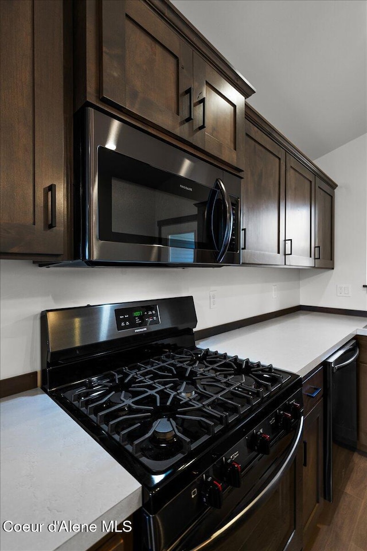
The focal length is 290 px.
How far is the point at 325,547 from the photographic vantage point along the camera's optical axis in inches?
55.9

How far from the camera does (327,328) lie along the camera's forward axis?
2.07 meters

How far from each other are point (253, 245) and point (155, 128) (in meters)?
0.83

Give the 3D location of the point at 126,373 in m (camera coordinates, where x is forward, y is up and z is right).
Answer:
(1.14, -0.38, -0.22)

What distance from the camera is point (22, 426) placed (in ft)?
2.59

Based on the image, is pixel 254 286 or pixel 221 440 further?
pixel 254 286

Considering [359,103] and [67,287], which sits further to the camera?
[359,103]

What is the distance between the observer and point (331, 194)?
8.77 ft

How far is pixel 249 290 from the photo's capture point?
6.95 ft

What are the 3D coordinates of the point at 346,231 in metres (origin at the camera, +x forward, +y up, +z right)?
(2.66, 0.40, 1.49)

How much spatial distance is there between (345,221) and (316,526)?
7.47ft

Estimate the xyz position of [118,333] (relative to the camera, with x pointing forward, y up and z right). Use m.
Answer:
(1.19, -0.24, -0.27)

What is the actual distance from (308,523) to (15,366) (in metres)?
1.46

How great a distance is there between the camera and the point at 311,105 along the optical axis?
204 cm

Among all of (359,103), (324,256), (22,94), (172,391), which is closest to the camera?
(22,94)

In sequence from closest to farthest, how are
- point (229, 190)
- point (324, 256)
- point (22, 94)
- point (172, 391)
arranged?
1. point (22, 94)
2. point (172, 391)
3. point (229, 190)
4. point (324, 256)

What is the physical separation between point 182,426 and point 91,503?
292 mm

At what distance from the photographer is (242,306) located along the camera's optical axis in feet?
6.73

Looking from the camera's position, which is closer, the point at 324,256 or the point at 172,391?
the point at 172,391

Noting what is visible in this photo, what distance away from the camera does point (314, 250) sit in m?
2.32

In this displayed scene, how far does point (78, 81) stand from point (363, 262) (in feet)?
8.54

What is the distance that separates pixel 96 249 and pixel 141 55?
630 millimetres

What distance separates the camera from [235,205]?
1312mm
